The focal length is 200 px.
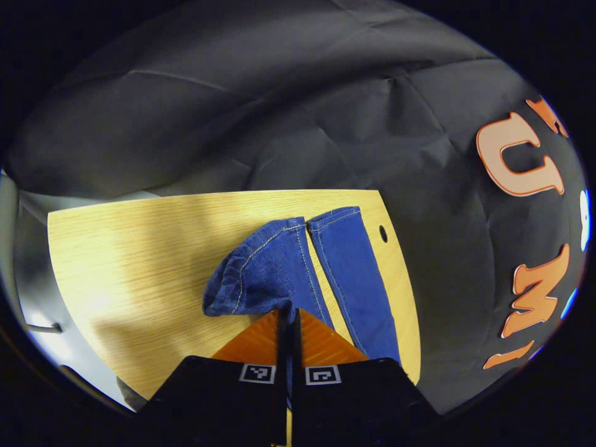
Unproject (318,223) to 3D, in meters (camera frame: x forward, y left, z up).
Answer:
(0.313, -0.033, 0.001)

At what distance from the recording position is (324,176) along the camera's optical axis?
0.745m

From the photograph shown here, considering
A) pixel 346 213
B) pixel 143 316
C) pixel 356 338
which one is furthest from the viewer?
pixel 346 213

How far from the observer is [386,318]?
15.31 inches

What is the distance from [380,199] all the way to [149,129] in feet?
2.526

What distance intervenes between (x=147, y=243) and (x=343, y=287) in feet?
0.962

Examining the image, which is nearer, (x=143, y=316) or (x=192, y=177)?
(x=143, y=316)

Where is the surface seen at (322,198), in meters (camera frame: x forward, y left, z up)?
(0.374, -0.047, 0.053)

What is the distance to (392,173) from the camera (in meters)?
0.626

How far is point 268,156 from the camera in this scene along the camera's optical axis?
0.731 metres

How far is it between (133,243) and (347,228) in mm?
354

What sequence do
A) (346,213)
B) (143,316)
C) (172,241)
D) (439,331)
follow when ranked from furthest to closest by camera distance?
(439,331)
(346,213)
(172,241)
(143,316)

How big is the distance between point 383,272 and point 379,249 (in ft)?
0.244

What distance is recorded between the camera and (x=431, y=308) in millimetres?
587

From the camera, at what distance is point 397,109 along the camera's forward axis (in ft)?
1.634

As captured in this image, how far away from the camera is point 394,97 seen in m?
0.474

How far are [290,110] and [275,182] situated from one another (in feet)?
1.113

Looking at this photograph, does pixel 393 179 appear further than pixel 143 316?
Yes

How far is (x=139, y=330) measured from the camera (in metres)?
0.098

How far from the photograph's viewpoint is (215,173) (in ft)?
2.641

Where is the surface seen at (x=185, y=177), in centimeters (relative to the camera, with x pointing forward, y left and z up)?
(77.5, 50.2, 23.8)

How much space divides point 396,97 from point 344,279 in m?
0.653

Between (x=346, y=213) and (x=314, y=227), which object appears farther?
(x=346, y=213)
